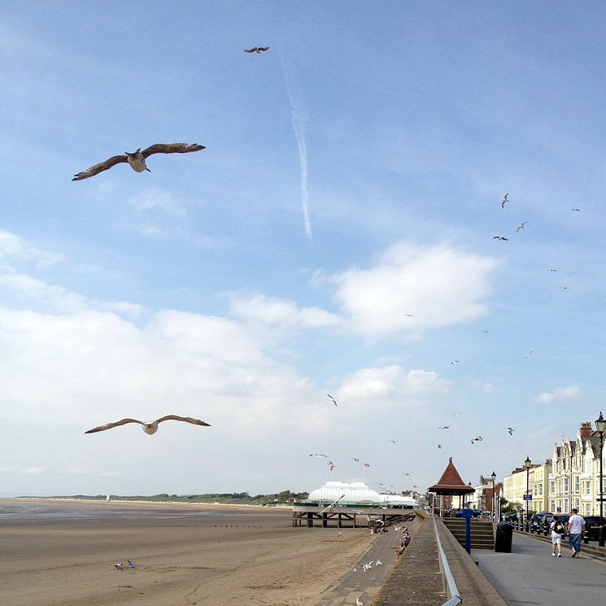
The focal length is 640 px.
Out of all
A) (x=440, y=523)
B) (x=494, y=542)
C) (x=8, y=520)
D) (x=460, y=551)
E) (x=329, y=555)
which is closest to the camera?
(x=460, y=551)

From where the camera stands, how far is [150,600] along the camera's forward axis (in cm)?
1805

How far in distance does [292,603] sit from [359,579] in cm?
329

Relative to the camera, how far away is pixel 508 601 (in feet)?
37.6

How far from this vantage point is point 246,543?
4084 cm

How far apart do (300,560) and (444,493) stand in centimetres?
876

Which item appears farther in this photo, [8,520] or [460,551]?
[8,520]

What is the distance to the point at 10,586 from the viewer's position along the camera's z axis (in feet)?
68.7

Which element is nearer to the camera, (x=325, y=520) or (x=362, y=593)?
(x=362, y=593)

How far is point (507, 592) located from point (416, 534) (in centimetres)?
1253

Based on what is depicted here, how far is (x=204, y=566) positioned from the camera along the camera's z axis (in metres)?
26.5

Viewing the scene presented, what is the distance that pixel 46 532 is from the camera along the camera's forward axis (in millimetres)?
48031

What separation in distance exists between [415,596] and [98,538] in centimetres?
3915

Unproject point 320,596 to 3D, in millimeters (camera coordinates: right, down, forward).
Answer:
(435, 7486, 16422)

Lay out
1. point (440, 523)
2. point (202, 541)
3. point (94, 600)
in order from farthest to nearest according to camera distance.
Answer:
point (202, 541)
point (440, 523)
point (94, 600)

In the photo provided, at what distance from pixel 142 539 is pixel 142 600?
87.2 feet

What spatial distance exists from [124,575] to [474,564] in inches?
607

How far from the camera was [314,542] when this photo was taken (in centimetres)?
4475

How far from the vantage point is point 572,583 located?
1420 cm

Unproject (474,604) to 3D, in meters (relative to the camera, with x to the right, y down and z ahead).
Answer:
(1.98, 3.48, 7.42)

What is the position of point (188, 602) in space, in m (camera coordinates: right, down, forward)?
(-3.16, 8.25, 17.75)

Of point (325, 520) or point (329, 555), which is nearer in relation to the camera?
point (329, 555)

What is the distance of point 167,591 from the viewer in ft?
64.4
